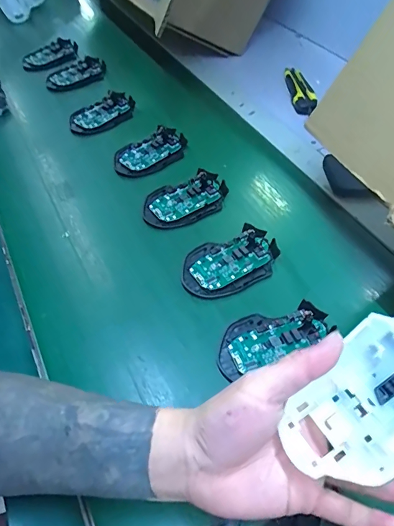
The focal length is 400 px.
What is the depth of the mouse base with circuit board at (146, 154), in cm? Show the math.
Edge pixels: (117, 174), (183, 134)
Actual size ≈ 11.1 cm
Apparent size = sqrt((183 - 117)^2 + (174 - 134)^2) = 77 px
Distance from the camera = focal length * actual size / apparent size = 400 * 11.1 / 77 = 57.7 cm
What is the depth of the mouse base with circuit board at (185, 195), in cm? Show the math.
Edge pixels: (144, 221), (225, 182)
Actual size ≈ 11.6 cm
Apparent size = sqrt((225 - 144)^2 + (221 - 182)^2) = 90 px
Distance from the camera = focal length * actual size / apparent size = 400 * 11.6 / 90 = 51.6 cm
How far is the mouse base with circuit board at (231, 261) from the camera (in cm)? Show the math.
Edge pixels: (182, 284), (275, 239)
Actual size ≈ 11.7 cm
Apparent size = sqrt((275 - 182)^2 + (284 - 239)^2) = 103 px
Distance from the camera = focal length * actual size / apparent size = 400 * 11.7 / 103 = 45.4 cm
